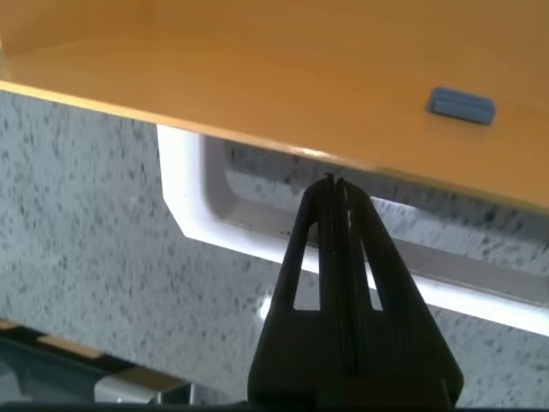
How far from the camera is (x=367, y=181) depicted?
140 millimetres

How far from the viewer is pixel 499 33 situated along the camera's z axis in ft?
0.339

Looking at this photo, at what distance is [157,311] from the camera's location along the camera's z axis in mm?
221

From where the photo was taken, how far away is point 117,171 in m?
0.174

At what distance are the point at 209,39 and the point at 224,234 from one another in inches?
2.64

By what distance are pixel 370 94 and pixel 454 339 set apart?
0.127 m

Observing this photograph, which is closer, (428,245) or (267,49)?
(267,49)

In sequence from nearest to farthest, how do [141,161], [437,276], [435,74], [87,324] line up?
[435,74] → [437,276] → [141,161] → [87,324]

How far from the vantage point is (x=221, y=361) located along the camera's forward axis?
229 millimetres

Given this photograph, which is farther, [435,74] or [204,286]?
[204,286]

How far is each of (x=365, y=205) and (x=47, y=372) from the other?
1.228 feet

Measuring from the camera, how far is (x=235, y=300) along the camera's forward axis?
0.196 metres

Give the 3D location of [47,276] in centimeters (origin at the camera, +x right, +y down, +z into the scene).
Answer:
(-13.6, 4.2, 23.3)

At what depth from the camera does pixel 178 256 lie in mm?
192

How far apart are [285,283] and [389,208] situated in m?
0.074

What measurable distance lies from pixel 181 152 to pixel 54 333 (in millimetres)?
219

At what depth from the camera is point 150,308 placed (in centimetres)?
22.1

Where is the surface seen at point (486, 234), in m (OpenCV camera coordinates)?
(0.082, 0.011, 0.137)

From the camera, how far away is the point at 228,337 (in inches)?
8.44

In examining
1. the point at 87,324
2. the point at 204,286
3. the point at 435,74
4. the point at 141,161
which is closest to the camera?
the point at 435,74

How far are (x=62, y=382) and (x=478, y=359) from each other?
0.358 metres

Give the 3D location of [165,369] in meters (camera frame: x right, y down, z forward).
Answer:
(-0.072, 0.109, 0.252)
